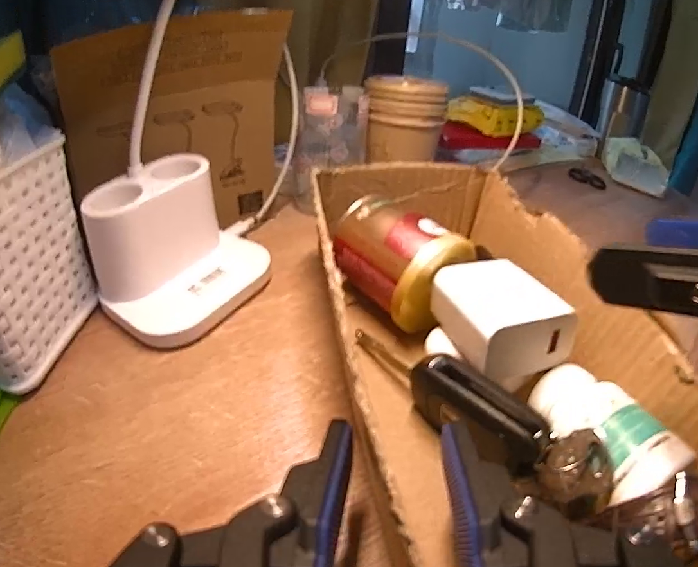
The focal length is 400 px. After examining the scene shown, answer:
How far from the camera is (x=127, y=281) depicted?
207 millimetres

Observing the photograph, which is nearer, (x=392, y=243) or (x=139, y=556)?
(x=139, y=556)

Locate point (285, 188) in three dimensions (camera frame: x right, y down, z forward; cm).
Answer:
(-5.5, -8.3, 33.4)

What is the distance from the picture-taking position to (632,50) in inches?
33.36

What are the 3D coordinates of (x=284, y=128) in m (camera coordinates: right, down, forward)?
(-0.061, -0.142, 0.339)

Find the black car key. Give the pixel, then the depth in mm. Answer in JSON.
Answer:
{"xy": [474, 402], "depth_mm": 137}

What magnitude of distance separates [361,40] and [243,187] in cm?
24.3

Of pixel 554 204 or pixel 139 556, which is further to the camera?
pixel 554 204

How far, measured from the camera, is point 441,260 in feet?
0.606

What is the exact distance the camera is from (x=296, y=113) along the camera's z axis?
285 mm

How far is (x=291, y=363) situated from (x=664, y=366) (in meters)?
0.176

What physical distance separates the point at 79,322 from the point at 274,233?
15.9 cm

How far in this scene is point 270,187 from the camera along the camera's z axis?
1.021ft

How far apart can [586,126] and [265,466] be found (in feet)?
2.216

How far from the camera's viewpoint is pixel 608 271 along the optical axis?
0.322 ft

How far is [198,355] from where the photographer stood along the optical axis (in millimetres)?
199

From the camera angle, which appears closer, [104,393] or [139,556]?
[139,556]

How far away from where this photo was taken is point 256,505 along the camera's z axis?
73 mm
